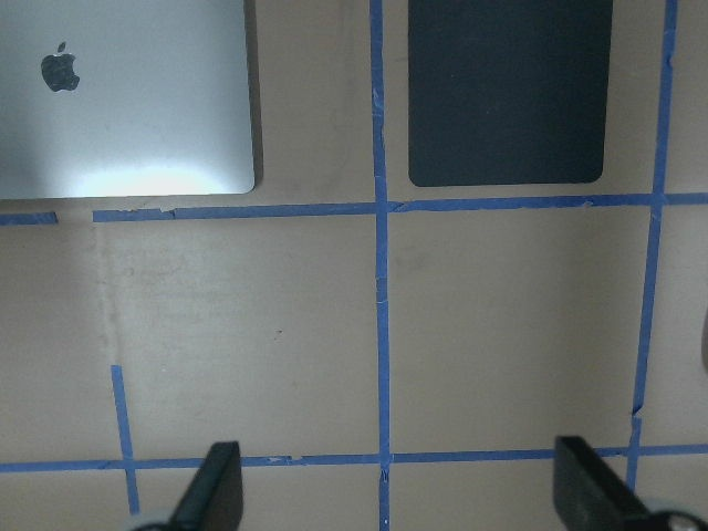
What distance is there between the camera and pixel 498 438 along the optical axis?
48.8 centimetres

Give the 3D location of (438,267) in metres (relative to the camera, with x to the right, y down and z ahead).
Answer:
(0.069, 0.005, 0.453)

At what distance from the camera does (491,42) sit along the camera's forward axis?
414 millimetres

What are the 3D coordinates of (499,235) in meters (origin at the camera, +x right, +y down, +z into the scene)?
(0.121, -0.024, 0.447)

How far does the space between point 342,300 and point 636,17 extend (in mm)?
338

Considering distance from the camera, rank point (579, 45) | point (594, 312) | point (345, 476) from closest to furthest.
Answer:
point (579, 45) → point (594, 312) → point (345, 476)

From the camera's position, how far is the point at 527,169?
0.435 m

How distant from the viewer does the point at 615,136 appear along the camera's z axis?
1.412ft

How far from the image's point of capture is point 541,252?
17.75 inches

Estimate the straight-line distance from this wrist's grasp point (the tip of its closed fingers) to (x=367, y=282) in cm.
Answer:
29.9

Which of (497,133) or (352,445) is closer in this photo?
(497,133)

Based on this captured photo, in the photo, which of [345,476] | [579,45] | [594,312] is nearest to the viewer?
[579,45]

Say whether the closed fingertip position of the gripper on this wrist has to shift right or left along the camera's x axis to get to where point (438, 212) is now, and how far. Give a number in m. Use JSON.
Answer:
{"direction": "right", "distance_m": 0.057}

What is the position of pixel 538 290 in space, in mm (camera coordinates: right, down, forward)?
(159, 25, 458)

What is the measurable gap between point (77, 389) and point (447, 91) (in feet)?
1.404

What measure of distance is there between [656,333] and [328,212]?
319 millimetres

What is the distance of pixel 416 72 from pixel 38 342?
41.3cm

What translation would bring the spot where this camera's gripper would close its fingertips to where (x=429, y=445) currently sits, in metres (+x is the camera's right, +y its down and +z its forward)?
(0.055, 0.115, 0.329)

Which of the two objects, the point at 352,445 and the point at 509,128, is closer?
the point at 509,128

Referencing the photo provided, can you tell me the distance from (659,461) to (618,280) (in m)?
0.192

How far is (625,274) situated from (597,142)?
0.121 metres

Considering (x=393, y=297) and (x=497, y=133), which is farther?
(x=393, y=297)

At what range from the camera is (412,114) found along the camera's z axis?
0.426 m

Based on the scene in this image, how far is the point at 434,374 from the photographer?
47.4 cm

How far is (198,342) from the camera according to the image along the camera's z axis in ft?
1.532

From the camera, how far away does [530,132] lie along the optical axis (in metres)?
0.429

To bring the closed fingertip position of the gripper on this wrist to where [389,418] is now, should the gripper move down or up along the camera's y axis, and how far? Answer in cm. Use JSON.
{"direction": "down", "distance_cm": 8.8}
